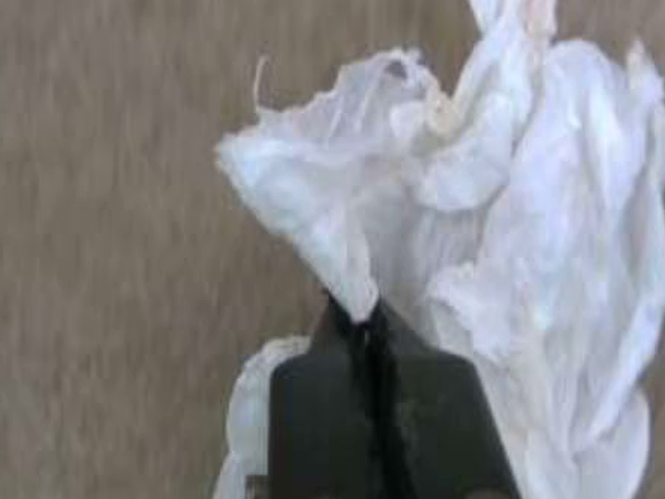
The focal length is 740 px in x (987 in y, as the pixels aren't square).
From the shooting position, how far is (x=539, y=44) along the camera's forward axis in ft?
0.514

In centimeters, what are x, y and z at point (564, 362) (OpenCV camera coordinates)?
(4.5, 1.7, 14.5)

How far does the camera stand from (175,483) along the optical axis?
14.7cm

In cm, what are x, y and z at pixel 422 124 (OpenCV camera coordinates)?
(1.8, -1.8, 14.9)

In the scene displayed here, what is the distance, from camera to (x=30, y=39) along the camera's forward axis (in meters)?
0.168

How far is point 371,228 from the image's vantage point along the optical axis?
145 millimetres

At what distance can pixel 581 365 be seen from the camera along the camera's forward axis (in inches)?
5.74

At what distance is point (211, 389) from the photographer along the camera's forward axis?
0.496 feet

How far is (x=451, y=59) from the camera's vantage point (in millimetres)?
165

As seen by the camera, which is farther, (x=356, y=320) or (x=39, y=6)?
(x=39, y=6)

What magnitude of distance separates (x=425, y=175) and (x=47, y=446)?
0.088 metres

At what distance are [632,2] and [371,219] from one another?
7.1cm

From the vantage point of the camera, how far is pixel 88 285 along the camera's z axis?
0.513 ft

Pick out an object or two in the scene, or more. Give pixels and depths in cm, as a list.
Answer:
- crumpled white tissue [519,207]: 14.8 cm

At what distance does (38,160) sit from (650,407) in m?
0.135

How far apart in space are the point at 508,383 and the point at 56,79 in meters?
0.110
